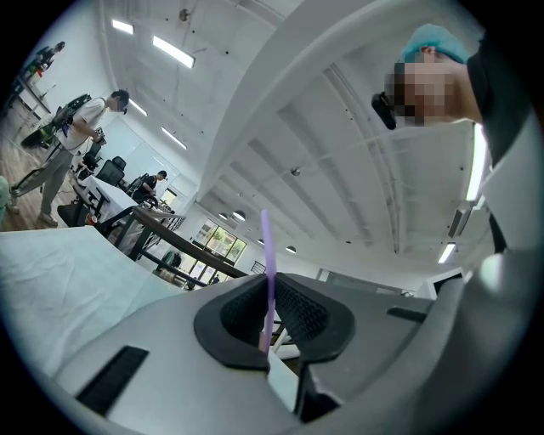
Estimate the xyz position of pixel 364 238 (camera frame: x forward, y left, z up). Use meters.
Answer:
(4.021, -3.403, -0.923)

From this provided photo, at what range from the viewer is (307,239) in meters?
6.744

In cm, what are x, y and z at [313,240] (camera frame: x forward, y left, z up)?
(644.0, -222.9, -146.0)

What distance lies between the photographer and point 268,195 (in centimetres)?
501.5

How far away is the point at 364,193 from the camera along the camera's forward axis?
8.698 ft

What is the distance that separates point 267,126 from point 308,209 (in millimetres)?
3005

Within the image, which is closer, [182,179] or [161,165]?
[161,165]

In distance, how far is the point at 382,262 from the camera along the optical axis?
3.727 meters

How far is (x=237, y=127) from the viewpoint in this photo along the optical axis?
1.152 meters

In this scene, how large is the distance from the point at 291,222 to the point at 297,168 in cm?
386.8

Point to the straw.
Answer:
(269,256)

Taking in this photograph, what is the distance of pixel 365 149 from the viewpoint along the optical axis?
1.777m

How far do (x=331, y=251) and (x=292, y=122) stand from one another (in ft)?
17.760

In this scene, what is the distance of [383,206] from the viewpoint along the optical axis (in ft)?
8.411

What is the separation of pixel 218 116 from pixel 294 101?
7.232 ft

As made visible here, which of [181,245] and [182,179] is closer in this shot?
[181,245]

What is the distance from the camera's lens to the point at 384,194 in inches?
84.30

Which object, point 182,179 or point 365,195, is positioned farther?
point 182,179
